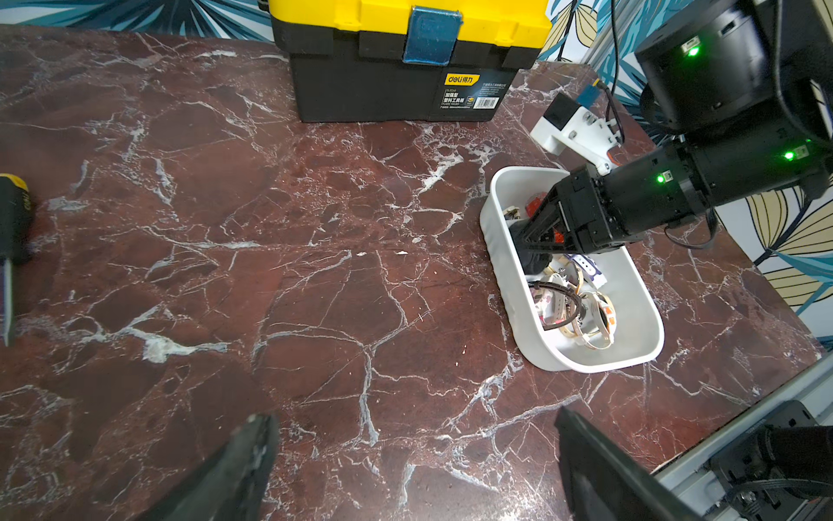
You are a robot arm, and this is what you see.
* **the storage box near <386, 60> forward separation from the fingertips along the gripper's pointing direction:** 37.4 cm
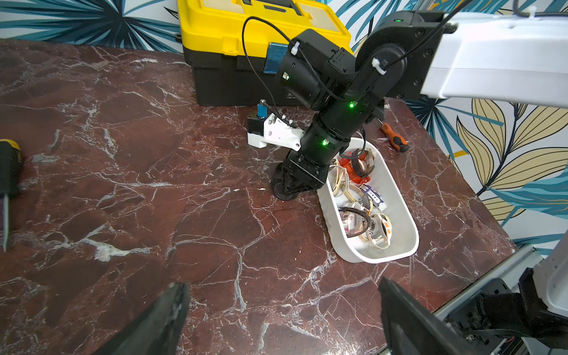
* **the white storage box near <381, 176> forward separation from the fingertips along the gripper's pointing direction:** 33.3 cm
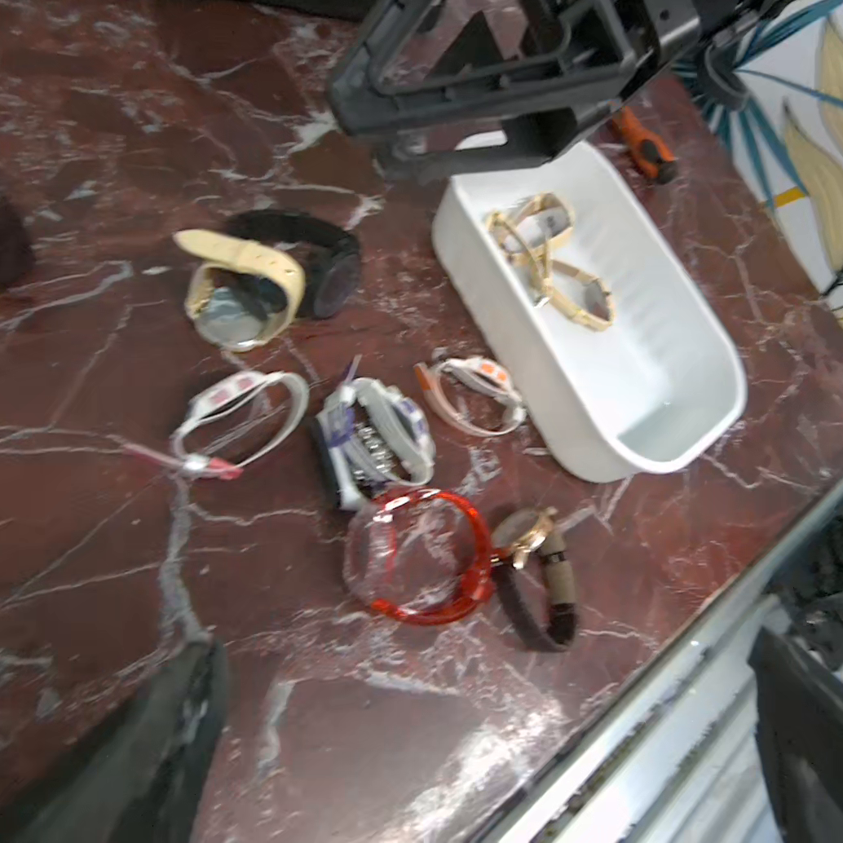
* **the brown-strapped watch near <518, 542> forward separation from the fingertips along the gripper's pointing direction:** 15.7 cm
